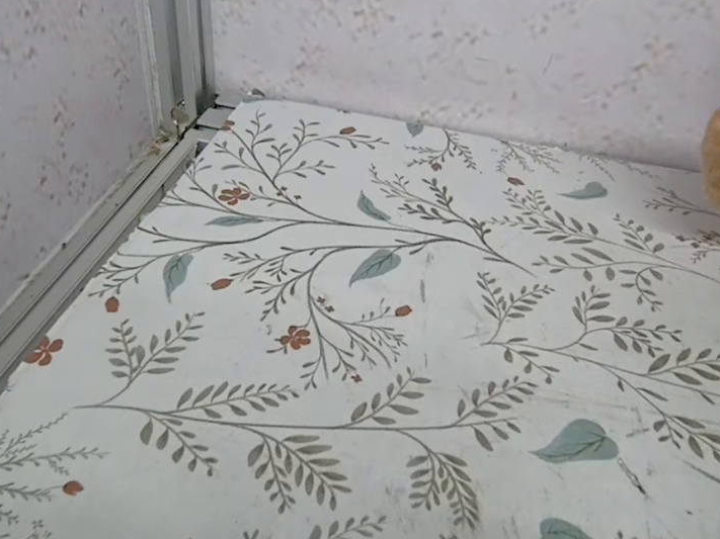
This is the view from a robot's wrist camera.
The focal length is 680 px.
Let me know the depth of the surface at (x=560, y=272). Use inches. 13.2 inches
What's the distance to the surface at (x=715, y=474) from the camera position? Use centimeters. 25.4 centimeters
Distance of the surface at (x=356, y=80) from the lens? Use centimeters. 47.6 centimeters
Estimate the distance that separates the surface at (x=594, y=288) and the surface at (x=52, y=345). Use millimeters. 247 millimeters
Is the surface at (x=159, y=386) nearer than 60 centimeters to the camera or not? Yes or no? yes
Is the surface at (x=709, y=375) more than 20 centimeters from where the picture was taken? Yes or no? yes
